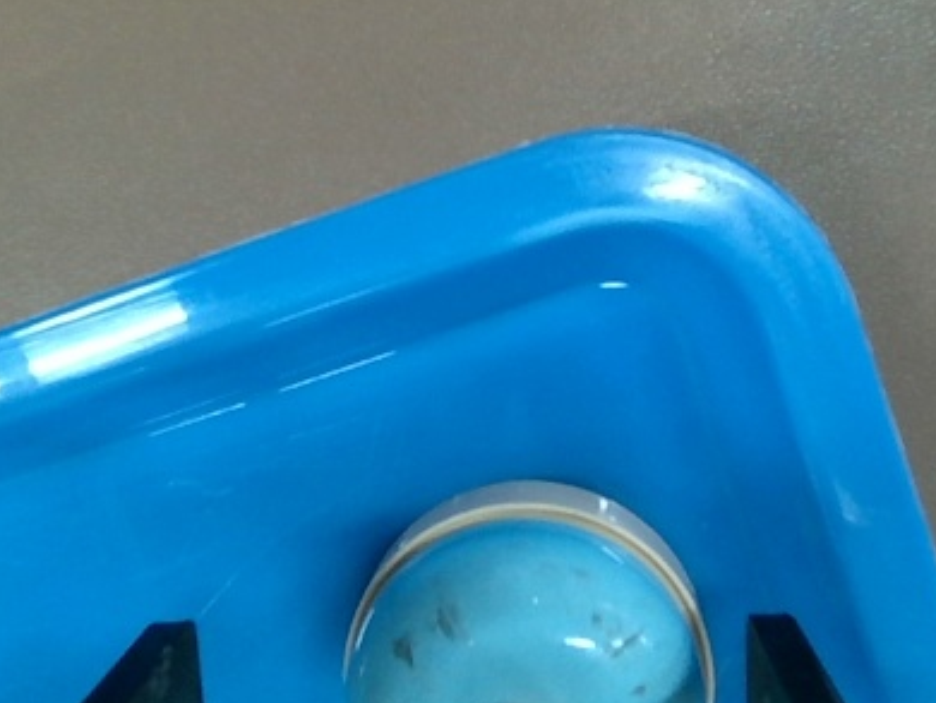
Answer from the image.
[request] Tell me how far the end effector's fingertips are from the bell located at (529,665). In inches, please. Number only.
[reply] 1.2
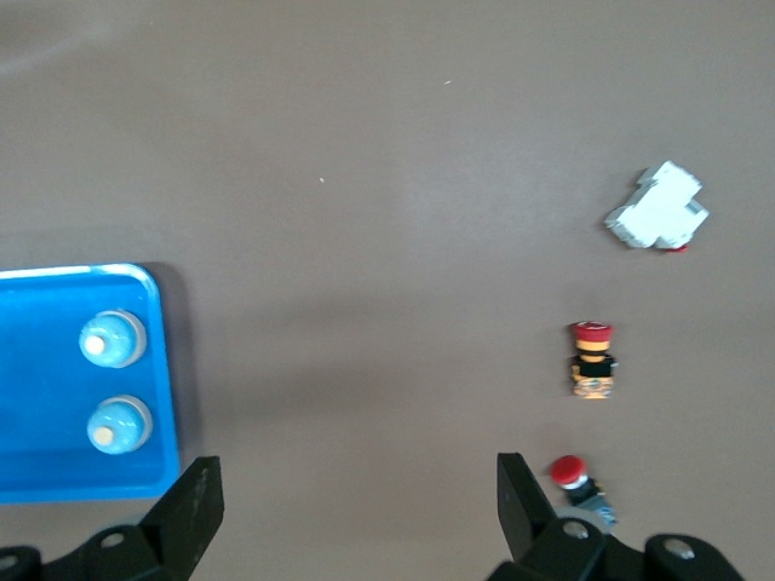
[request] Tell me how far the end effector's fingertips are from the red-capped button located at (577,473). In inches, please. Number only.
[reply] 16.3
